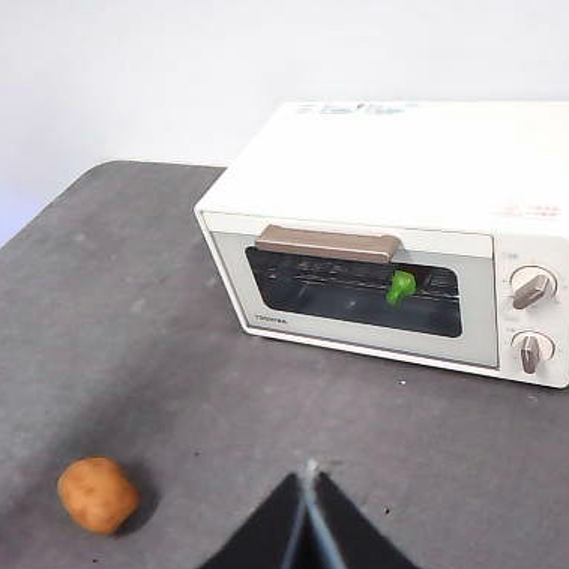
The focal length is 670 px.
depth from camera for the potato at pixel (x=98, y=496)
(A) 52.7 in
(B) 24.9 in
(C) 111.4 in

B

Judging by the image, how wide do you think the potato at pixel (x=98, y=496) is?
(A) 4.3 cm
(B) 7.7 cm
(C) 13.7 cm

B

